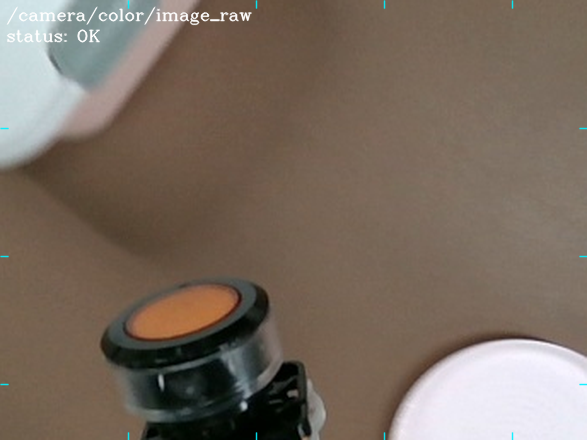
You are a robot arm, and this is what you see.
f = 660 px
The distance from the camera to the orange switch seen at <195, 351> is twelve centimetres.
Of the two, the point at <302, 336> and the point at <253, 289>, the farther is the point at <302, 336>.
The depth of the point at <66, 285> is fifty-three centimetres.
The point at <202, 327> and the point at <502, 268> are forty-one centimetres apart.
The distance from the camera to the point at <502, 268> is forty-nine centimetres.
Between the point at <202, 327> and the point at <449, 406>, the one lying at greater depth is the point at <449, 406>.
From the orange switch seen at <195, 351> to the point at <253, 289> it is two centimetres.
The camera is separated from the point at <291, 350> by fifty-one centimetres.
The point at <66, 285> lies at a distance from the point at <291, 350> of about nineteen centimetres.
